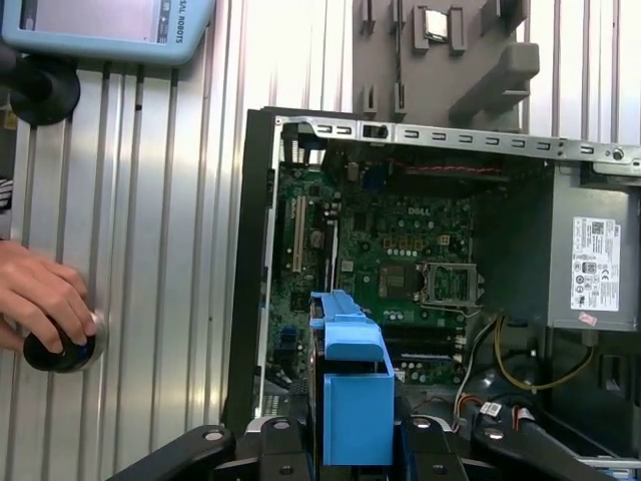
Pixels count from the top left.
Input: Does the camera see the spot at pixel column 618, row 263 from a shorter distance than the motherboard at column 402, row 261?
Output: yes
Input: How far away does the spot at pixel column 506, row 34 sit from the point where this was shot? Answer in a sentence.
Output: The spot at pixel column 506, row 34 has a depth from the camera of 49.5 cm.
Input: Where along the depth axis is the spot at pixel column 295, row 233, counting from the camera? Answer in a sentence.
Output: Along the camera's viewing axis, the spot at pixel column 295, row 233 is 44.5 cm out.
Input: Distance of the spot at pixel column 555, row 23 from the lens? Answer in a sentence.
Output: The distance from the camera to the spot at pixel column 555, row 23 is 51.0 cm.
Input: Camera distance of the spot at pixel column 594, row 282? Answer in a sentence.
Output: Measured from the camera, the spot at pixel column 594, row 282 is 33.2 cm away.
